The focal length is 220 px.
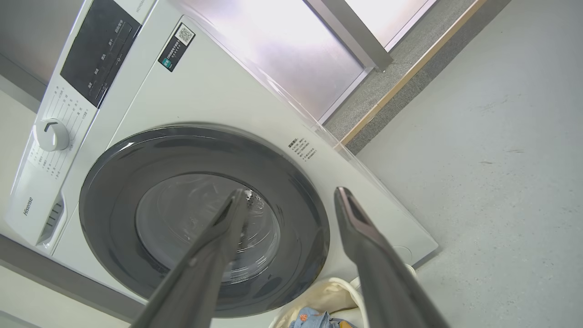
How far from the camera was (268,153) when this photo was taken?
361 millimetres

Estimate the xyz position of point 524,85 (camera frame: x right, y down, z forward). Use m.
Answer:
(0.710, -0.235, 0.645)

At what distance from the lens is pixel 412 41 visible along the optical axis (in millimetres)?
1129

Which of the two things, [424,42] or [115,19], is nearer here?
[115,19]

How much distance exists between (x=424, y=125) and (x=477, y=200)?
0.412 m

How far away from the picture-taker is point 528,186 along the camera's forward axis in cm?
48.9

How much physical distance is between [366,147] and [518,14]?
0.791 metres

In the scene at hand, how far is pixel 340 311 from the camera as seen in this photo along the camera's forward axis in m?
0.550

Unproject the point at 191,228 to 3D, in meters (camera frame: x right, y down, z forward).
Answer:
(-0.224, 0.148, 0.504)

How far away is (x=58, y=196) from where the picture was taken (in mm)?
433

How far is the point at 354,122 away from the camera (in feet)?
3.561

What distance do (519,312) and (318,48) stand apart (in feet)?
4.353

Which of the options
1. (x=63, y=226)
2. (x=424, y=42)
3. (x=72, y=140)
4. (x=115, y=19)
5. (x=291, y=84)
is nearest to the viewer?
(x=115, y=19)

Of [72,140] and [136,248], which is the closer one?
[72,140]

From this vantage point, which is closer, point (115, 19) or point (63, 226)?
point (115, 19)

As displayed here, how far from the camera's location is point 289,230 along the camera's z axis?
1.479ft

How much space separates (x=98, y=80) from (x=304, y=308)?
24.54 inches

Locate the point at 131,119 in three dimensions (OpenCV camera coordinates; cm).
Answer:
(-26.6, -7.3, 37.0)

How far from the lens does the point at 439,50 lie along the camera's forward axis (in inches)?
38.22

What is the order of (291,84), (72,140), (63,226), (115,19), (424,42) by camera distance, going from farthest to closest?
(291,84) → (424,42) → (63,226) → (72,140) → (115,19)

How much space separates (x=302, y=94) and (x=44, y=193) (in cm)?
120.0

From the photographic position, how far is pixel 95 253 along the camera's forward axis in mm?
441

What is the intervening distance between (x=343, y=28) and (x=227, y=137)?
1.100 meters
